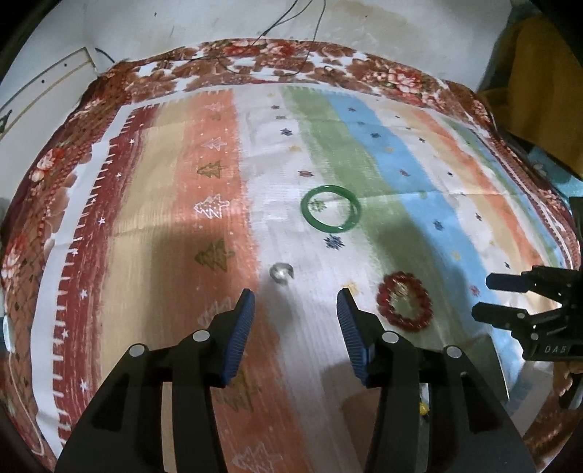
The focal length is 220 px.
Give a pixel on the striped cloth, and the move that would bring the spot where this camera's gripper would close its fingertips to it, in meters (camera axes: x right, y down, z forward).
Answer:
[400,163], offset (0.199, -0.179, 0.239)

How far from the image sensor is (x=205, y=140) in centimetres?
32.6

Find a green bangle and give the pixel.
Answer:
(331, 207)

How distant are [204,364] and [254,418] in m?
0.129

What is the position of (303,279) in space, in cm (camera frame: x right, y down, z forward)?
(0.8, 3.9, 22.3)

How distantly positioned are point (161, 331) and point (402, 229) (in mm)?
311

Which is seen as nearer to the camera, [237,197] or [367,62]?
[237,197]

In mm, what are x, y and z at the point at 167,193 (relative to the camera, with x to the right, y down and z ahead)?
(-170, -63, 259)

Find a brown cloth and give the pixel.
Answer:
(539, 80)

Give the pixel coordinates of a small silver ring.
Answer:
(280, 272)

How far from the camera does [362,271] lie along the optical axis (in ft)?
0.781

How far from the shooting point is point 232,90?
44.8 centimetres

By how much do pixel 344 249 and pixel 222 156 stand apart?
22.1 centimetres

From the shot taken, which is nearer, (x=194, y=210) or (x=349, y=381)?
(x=349, y=381)

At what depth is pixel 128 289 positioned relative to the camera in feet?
0.600

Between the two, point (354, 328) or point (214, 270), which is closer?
point (354, 328)

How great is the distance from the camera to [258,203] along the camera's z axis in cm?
26.8

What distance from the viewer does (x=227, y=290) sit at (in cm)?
20.4

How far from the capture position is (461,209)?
0.333m

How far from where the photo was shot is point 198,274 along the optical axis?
0.209 meters

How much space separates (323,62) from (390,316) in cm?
86.2
